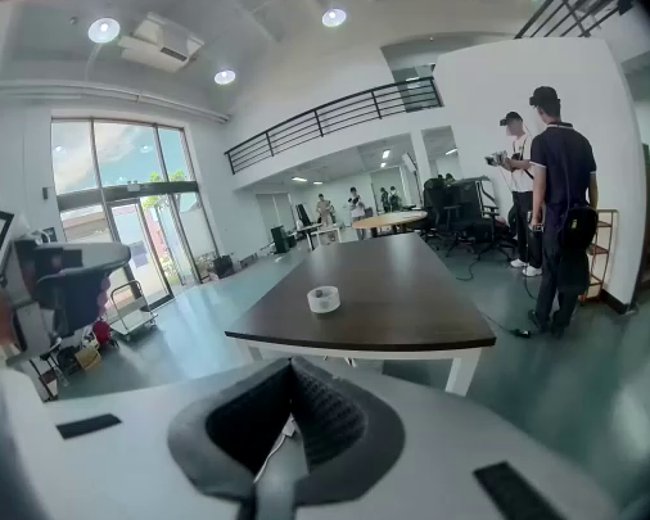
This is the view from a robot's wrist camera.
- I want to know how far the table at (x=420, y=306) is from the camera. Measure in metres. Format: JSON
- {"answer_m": 0.59}
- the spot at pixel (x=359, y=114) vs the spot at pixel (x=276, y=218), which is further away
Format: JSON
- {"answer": "spot at pixel (x=276, y=218)"}
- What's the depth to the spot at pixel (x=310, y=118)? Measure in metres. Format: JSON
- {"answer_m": 4.63}
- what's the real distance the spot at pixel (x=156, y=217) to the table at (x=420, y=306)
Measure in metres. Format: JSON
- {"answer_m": 5.27}
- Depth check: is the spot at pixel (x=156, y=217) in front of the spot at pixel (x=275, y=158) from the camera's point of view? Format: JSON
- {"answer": true}
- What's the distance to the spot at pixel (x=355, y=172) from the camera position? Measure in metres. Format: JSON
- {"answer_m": 6.89}
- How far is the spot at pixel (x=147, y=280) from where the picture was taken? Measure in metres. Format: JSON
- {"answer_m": 3.13}
